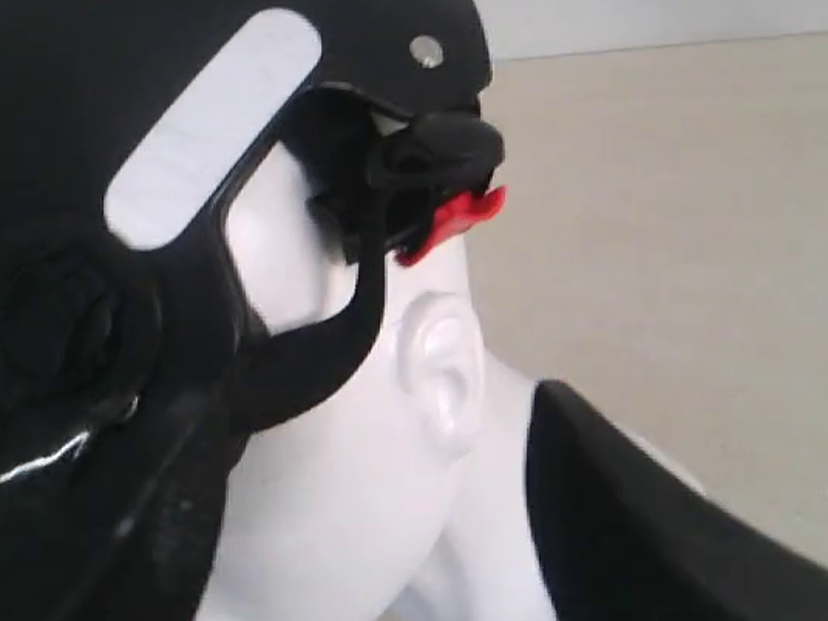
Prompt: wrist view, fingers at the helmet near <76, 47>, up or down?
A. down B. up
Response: B

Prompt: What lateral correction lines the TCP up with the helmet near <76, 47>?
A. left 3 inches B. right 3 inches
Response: A

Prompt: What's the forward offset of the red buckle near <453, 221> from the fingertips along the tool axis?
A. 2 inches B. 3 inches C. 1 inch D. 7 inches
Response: B

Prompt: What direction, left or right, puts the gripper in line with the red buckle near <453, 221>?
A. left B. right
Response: B

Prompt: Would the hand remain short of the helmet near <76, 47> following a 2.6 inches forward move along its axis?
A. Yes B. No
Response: A

